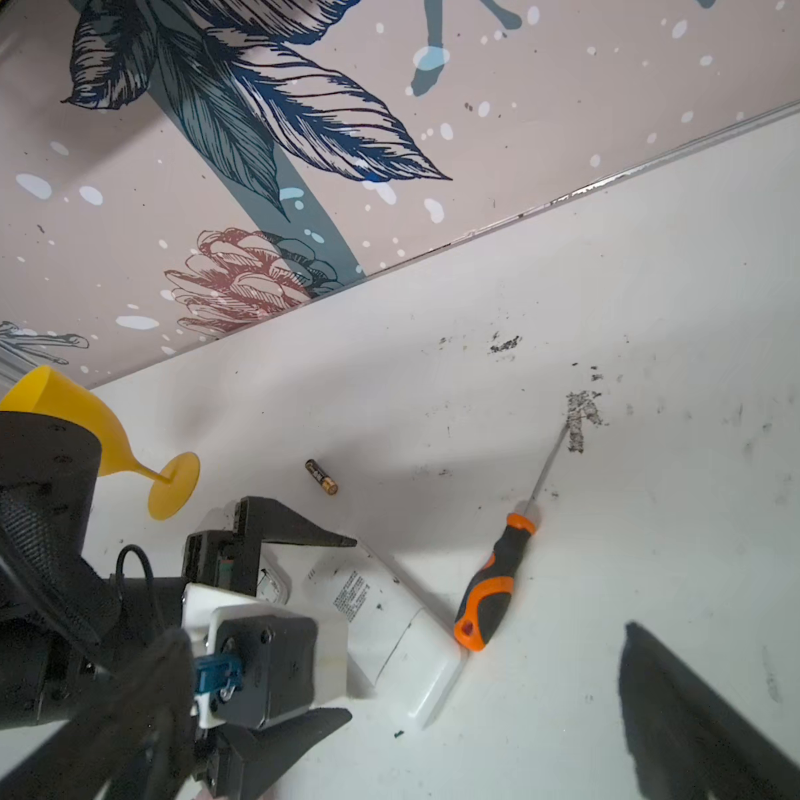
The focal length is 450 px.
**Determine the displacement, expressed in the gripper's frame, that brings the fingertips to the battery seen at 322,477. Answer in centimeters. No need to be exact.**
7 centimeters to the left, 15 centimeters down and 26 centimeters forward

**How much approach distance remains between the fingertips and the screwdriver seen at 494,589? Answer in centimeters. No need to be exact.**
13 centimeters

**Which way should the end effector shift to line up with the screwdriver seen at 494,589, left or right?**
right

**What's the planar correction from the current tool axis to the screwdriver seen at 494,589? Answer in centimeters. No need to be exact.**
5 centimeters to the right and 13 centimeters down

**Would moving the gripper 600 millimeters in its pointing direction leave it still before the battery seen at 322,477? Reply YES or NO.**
NO

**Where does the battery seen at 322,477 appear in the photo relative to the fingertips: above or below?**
above

